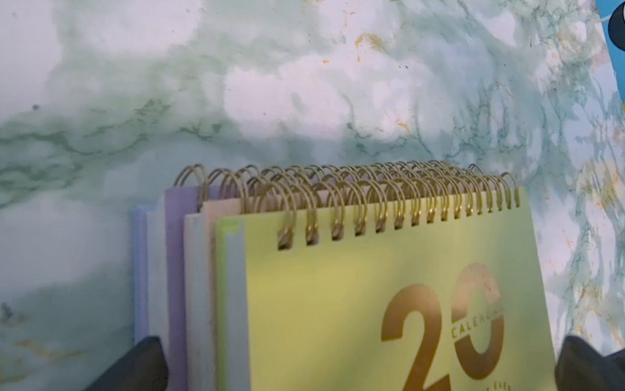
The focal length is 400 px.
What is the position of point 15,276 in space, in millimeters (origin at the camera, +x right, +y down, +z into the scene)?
(-69, 16, 105)

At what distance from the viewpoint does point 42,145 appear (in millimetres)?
109

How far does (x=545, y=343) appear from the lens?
0.182 meters

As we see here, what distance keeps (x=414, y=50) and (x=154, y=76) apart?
0.470 ft

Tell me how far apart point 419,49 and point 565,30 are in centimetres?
28.6

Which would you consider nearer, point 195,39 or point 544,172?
point 195,39

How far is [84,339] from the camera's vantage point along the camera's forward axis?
112mm

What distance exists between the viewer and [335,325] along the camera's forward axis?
110 millimetres

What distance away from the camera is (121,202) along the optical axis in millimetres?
119

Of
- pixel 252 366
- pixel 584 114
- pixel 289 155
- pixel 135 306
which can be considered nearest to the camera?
pixel 252 366

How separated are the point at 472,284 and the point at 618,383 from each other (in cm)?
7.2

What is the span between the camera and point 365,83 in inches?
7.25

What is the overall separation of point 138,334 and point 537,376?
0.521ft

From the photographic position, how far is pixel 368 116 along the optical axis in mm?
183

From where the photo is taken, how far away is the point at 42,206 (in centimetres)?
10.9

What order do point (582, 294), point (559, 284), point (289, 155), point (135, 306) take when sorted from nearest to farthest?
point (135, 306) → point (289, 155) → point (559, 284) → point (582, 294)

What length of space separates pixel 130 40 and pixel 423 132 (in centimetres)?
14.4

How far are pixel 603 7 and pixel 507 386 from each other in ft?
2.124

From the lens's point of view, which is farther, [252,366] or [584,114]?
[584,114]

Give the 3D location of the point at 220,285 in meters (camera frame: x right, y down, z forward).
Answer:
(-0.020, 0.019, 0.099)

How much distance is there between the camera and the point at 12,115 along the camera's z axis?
0.106 metres

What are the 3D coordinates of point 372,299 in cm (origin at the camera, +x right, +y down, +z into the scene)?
(1.8, 2.7, 11.8)
